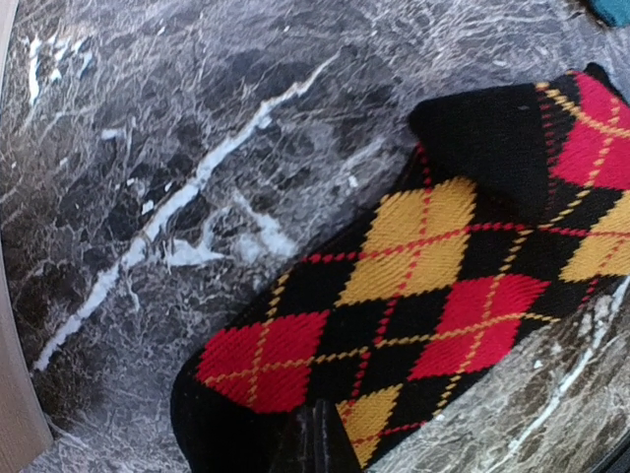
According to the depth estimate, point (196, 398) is 0.101 m from the camera.
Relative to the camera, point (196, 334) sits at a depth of 0.108 m.
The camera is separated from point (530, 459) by 0.110 m.
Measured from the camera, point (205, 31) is 0.109 m away.
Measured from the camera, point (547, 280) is 0.089 m away.
